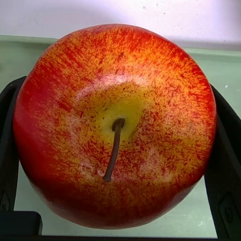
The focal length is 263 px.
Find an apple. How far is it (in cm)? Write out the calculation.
Location: (114, 124)
Opposite edges: (67, 219), (159, 35)
Size in pixels = √((159 − 67)² + (219 − 35)²) = 206 px
Physical size ≈ 7.3 cm
Distance = focal length × physical size ÷ size in pixels = 263 × 7.3 ÷ 206 = 9.3 cm
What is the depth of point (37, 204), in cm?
16.4
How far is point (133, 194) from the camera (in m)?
0.09
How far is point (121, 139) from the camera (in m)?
0.09
